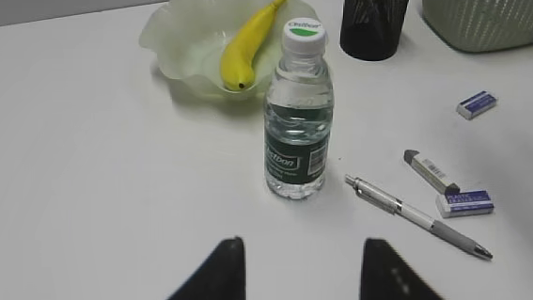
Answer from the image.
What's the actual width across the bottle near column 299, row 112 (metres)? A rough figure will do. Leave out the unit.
0.05
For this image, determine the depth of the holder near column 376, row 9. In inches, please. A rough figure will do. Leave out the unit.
22
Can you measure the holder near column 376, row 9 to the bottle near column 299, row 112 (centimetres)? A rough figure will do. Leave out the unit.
25
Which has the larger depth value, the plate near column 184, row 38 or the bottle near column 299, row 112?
plate
